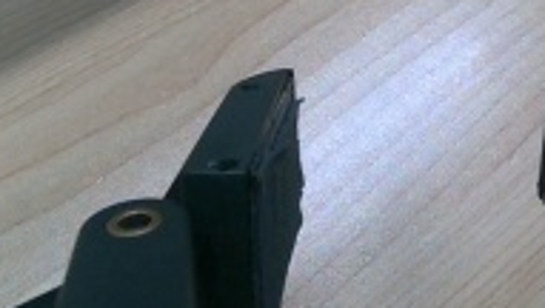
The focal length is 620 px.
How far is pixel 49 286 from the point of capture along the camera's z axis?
0.496ft

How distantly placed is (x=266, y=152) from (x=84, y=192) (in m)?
0.09

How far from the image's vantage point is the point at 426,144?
16.4 cm

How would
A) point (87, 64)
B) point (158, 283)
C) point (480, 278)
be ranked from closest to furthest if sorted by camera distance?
point (158, 283) → point (480, 278) → point (87, 64)

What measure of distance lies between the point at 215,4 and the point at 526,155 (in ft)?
0.32

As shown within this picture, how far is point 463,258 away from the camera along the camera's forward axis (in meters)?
0.15

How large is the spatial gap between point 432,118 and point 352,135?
0.02 metres

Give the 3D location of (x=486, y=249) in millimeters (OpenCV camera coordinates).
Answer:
(54, 24, 152)

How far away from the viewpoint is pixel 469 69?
0.17 meters

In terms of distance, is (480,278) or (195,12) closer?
(480,278)

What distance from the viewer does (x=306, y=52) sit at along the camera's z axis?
6.94 inches

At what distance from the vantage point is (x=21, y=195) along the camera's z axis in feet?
0.52

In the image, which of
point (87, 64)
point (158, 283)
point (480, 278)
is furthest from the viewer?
point (87, 64)

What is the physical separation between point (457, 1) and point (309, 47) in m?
0.05

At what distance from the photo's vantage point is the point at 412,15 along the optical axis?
0.18 metres

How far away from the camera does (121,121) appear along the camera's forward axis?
16.8 centimetres

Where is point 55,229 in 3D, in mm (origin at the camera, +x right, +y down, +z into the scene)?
(-49, 17, 156)

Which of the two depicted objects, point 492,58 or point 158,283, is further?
point 492,58

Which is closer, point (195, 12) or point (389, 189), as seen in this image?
point (389, 189)

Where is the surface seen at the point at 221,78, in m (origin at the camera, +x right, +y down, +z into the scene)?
(-0.013, -0.021, 0.173)

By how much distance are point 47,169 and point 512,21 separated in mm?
136

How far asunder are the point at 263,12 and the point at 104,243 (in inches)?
4.65

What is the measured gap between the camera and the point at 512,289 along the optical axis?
148 millimetres
